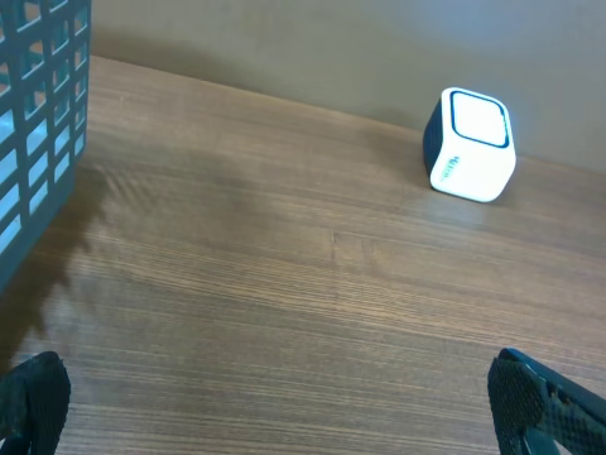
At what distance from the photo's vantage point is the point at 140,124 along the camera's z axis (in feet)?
1.456

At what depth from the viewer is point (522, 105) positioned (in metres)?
0.603

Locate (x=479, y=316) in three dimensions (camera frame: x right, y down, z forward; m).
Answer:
(0.148, 0.075, 0.352)

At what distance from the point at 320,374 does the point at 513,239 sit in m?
0.301

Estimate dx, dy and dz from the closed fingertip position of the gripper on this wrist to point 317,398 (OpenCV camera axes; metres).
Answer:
(0.015, 0.073, 0.161)

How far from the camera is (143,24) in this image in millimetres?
530

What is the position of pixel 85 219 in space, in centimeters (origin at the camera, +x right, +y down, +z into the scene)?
(-17.4, -0.7, 31.7)

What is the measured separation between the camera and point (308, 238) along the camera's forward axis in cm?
37.1

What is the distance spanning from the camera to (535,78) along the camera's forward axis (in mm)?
577

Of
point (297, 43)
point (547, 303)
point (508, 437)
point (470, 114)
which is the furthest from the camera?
point (297, 43)

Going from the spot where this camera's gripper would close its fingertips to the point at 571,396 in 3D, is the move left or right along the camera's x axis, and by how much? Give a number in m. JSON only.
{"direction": "right", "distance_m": 0.054}

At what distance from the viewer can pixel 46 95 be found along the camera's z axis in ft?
0.749

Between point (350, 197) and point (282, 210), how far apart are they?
8.6 centimetres

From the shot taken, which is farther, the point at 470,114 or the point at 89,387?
the point at 470,114

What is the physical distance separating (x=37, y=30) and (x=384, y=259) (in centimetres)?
30.2

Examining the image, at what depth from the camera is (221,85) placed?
1.886ft

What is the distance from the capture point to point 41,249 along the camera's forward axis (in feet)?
0.929

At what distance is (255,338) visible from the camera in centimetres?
27.7

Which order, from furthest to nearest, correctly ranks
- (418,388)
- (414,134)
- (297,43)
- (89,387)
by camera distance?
(414,134), (297,43), (418,388), (89,387)

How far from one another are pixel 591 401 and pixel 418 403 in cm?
21.9

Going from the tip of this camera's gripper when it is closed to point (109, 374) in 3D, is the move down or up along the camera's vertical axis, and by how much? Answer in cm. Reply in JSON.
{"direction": "down", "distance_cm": 5.2}

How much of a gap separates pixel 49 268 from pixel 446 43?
53.0cm

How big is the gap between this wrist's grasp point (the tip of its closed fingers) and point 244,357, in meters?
0.179

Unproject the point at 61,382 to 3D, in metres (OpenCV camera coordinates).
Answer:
(-0.054, 0.035, 0.089)

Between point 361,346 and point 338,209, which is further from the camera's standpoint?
point 338,209

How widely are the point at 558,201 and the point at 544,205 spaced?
34mm

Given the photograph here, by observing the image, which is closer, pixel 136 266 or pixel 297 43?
pixel 136 266
